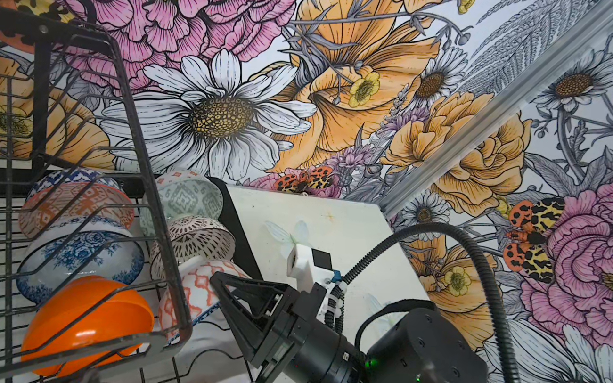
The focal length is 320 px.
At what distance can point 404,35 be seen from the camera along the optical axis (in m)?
0.54

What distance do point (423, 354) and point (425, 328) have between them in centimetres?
2.2

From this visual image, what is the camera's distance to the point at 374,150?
73.6cm

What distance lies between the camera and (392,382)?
9.48 inches

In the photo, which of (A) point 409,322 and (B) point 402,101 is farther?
(B) point 402,101

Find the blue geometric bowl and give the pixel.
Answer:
(192, 298)

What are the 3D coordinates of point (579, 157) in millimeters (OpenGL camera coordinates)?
(497, 55, -671)

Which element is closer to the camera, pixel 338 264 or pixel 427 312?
pixel 427 312

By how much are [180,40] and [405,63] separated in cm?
37.5

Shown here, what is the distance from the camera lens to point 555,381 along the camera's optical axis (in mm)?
651

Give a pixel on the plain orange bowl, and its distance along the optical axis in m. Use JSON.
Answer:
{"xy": [85, 321], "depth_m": 0.250}

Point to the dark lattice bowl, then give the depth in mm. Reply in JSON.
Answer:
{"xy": [193, 237], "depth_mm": 360}

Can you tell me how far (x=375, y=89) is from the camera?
600 mm

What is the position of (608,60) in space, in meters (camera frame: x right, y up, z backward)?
(0.527, 0.215, -0.661)

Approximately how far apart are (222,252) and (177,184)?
0.10m

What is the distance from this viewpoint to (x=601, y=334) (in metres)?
0.62

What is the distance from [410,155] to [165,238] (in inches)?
28.37

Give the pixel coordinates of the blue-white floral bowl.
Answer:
(80, 252)

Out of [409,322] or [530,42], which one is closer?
[409,322]

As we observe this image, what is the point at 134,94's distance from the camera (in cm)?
42.1

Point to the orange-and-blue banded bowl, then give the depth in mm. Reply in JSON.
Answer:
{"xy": [76, 199], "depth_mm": 292}

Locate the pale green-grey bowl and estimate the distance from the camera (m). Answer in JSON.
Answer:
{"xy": [183, 193], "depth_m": 0.405}

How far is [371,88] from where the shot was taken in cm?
59.7
